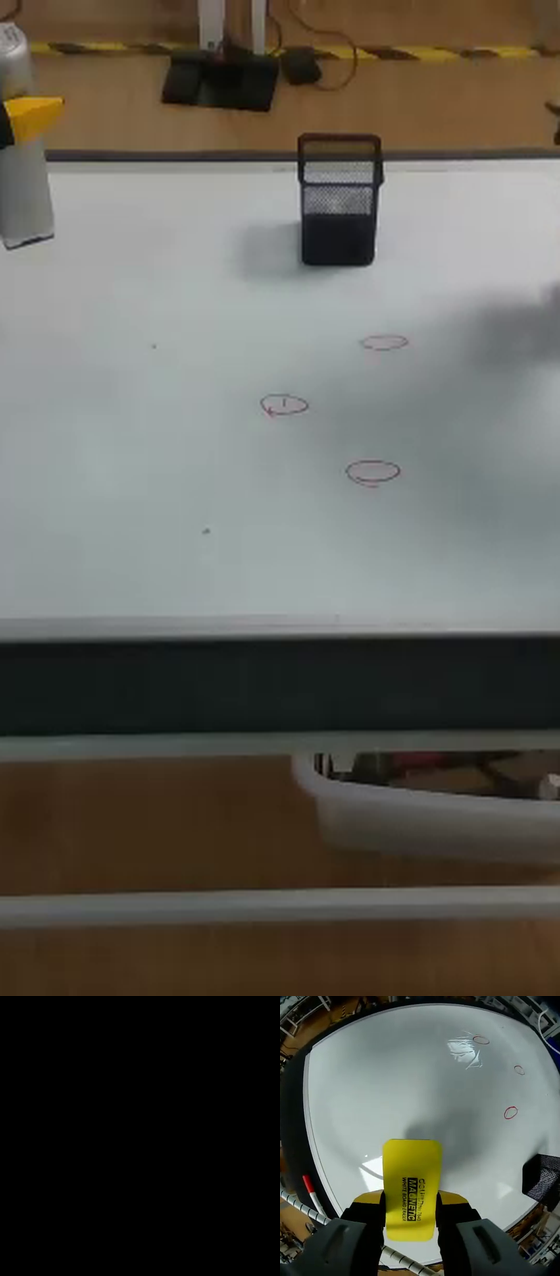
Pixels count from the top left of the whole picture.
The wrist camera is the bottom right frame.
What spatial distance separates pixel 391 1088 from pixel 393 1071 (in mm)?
30

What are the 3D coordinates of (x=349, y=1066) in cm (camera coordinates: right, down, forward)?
(-11.8, -12.1, 16.0)

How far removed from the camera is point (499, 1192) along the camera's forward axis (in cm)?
17.2

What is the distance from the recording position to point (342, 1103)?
0.522 ft

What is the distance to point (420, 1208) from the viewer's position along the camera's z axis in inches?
3.41

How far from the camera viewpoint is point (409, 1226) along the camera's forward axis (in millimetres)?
85

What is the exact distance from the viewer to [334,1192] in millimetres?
157

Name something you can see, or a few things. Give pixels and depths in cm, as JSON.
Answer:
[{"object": "yellow eraser", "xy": [412, 1171], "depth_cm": 8.9}]

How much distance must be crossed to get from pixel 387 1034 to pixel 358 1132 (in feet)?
0.614

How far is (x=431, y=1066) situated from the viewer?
167 mm

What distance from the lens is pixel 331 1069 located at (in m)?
0.158

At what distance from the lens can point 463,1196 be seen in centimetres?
16.8

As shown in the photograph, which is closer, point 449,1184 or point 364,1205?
point 364,1205

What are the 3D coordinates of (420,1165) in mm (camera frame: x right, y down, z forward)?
(1, 22, 90)

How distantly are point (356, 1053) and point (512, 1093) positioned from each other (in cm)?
29.4

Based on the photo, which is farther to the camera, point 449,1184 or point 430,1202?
point 449,1184

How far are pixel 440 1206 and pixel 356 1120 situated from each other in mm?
155
